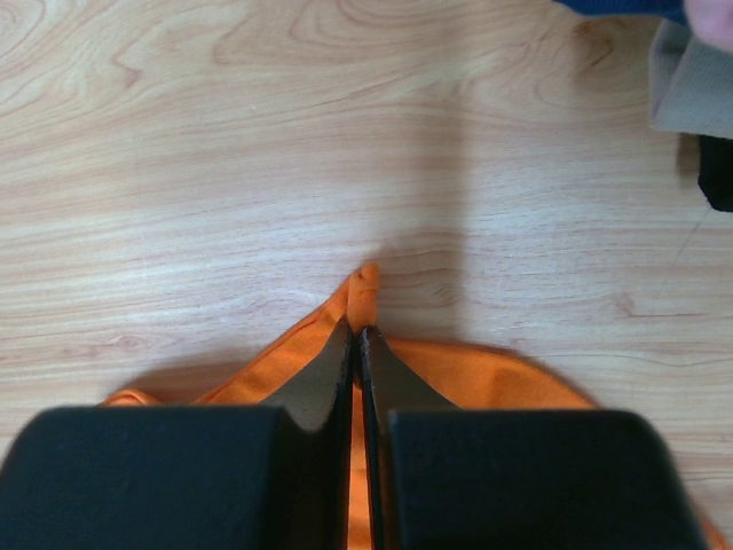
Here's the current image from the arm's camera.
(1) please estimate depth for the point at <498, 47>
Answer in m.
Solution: Around 0.120 m.
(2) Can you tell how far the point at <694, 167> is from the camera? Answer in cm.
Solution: 12.2 cm from the camera.
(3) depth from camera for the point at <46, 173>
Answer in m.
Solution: That's 0.152 m.
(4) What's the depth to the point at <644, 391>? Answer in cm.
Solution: 14.5 cm from the camera.
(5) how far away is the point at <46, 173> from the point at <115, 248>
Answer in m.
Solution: About 0.034 m, straight-line.
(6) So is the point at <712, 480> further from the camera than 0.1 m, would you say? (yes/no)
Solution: Yes
